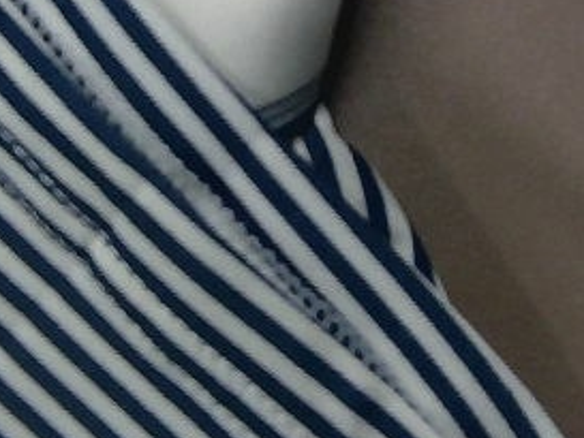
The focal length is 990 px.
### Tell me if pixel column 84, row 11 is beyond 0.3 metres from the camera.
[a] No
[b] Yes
a

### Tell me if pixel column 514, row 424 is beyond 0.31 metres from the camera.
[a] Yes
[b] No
b

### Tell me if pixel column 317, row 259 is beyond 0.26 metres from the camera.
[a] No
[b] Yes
a

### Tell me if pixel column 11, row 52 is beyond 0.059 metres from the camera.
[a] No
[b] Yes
b

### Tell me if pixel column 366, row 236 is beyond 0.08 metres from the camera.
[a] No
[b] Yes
b

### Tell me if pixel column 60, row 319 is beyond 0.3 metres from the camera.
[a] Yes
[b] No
b

